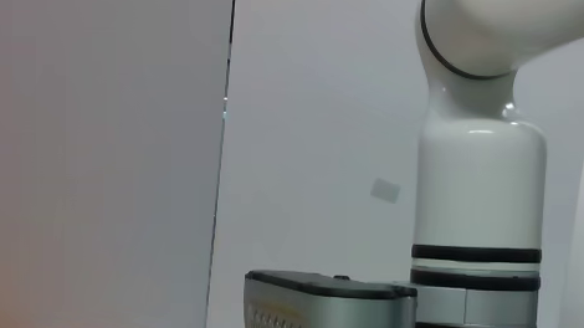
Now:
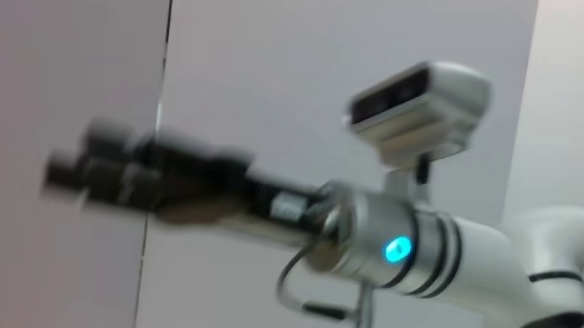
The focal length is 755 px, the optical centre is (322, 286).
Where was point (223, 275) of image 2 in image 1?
[291, 270]
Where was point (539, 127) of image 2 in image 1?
out of view
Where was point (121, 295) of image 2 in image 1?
[193, 292]
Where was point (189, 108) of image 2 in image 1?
[254, 105]
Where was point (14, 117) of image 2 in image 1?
[90, 122]
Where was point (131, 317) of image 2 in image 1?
[202, 314]
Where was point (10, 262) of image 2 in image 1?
[90, 265]
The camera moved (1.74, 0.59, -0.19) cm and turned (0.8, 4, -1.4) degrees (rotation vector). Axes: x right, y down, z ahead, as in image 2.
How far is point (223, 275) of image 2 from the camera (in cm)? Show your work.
Same point in image 1: (291, 270)
Lens distortion: small
Without the rotation = (291, 270) rotated by (-0.8, -4, 1.4) degrees = (238, 279)
Shift in x = 238 − 223 = 15 px
Pixels from centre = 238 − 322 = -84 px
Depth = (focal length × move right − pixels from centre × move ahead) / shift = (755 × 1.74 − (-84) × (-0.19)) / 15 = (1313.7 − 15.96) / 15 = 1297.74 / 15 = 86.5 cm
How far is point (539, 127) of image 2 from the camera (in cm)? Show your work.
Same point in image 1: out of view, so can't triangulate
Depth ≈ 251.6 cm
